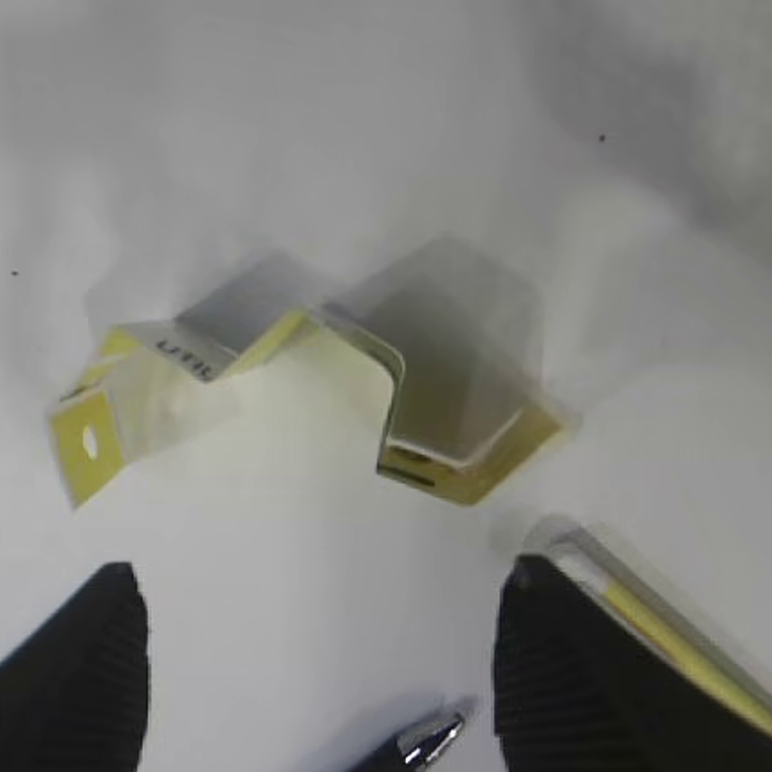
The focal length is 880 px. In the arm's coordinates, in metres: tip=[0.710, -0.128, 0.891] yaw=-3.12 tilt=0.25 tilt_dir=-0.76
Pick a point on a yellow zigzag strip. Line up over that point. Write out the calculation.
Yellow zigzag strip: pixel (450, 477)
Going straight down, the gripper lands at: (376, 407)
Gap right in the picture ≈ 0.018 m
Gap up in the picture ≈ -0.010 m
Picture right, in the arm's axes = (cos(yaw), sin(yaw)) = (cos(-3.12), sin(-3.12)) = (-1.000, -0.022)
Picture up, in the arm's axes = (-sin(yaw), cos(yaw)) = (0.022, -1.000)
Move = gap right × picture right + gap up × picture up = 0.018 × (-1.000, -0.022) + (-0.010) × (0.022, -1.000) = (-0.018, 0.010) m
New position = tip + move = (0.710, -0.128) + (-0.018, 0.010) = (0.692, -0.118) m
Distance to move = √((-0.018)² + 0.010²) = 0.021 m
Already lined up (within 0.02 m)? 0.021 ≥ 0.02, so no
